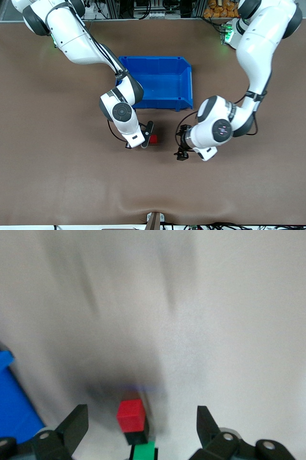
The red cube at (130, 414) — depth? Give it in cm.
24.4 cm
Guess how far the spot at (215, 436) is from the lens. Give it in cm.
10.8 cm
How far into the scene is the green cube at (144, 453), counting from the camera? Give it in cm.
26.1 cm
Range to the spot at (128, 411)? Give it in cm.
24.9 cm
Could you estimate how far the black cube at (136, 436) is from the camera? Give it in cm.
25.9 cm
